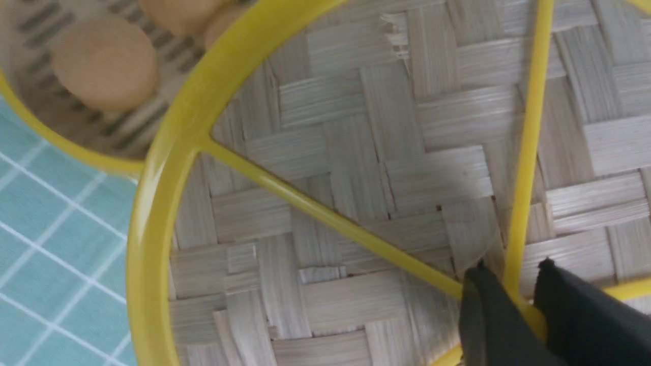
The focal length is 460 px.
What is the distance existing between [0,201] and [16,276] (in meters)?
0.059

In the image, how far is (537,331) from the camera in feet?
0.347

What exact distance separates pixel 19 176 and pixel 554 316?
39.5 cm

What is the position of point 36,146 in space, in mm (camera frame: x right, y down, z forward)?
(-237, -36, 368)

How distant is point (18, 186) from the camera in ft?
1.175

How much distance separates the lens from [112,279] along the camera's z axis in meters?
0.366

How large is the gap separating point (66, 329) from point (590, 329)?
379 millimetres

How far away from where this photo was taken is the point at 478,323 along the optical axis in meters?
0.089

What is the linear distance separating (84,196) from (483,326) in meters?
0.362

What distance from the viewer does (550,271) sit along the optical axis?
4.15 inches

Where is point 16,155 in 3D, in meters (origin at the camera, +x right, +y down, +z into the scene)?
(-0.251, -0.028, 0.364)

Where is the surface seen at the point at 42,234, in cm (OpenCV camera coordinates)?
(-22.5, 3.3, 35.6)

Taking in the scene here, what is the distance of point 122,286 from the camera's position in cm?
36.9

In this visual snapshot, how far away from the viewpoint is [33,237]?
354 mm

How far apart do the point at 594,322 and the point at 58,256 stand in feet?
1.238

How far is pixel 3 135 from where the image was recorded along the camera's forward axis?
36.5 centimetres

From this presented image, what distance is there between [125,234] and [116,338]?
0.082 m

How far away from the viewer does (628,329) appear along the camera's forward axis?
0.082m
